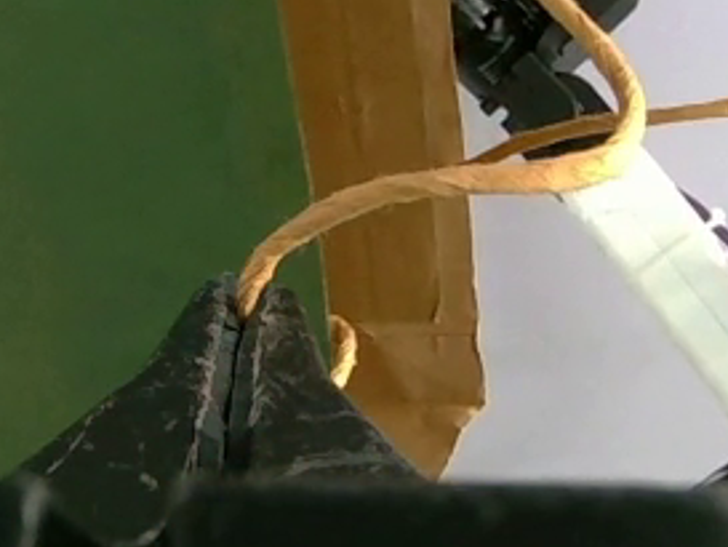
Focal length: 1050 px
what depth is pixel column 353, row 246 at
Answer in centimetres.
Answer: 28.6cm
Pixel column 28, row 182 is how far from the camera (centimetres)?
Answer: 18.1cm
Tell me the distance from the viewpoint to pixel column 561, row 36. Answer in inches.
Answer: 25.0in
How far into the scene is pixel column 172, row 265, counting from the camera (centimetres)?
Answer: 17.8cm
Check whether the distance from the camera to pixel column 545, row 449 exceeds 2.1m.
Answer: no
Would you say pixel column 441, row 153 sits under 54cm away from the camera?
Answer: yes
